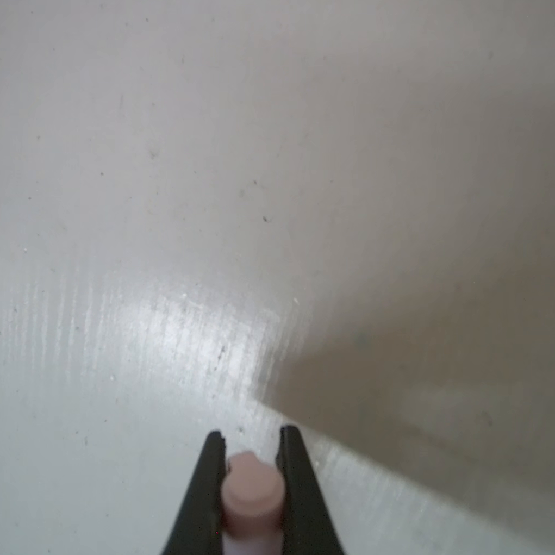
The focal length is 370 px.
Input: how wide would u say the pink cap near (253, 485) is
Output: 1.2cm
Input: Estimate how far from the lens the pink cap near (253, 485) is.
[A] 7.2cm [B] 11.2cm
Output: [A] 7.2cm
